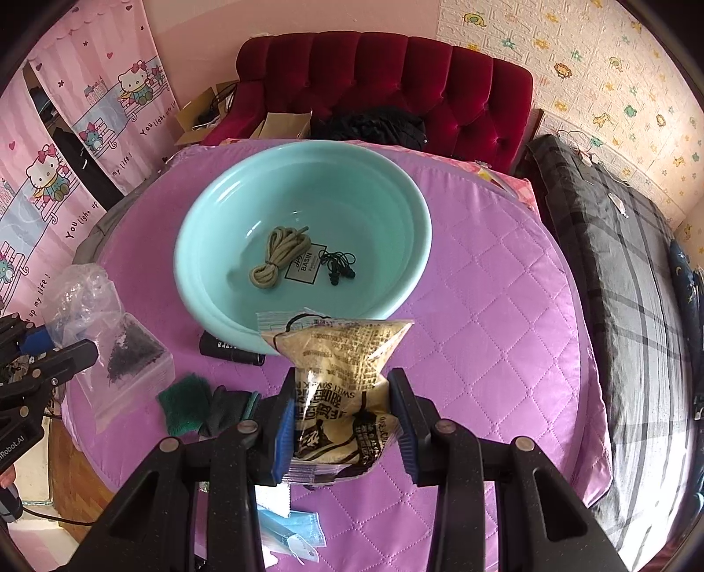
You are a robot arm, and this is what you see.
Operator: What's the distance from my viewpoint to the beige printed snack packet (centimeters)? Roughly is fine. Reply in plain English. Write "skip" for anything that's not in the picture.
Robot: Close to 11 cm.
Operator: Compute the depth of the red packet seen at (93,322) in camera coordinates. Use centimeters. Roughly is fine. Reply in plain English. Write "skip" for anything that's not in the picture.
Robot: skip
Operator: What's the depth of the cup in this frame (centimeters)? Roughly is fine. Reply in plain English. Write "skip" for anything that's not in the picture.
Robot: skip
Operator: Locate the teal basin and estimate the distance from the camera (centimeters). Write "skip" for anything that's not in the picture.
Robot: (396,210), 29 cm
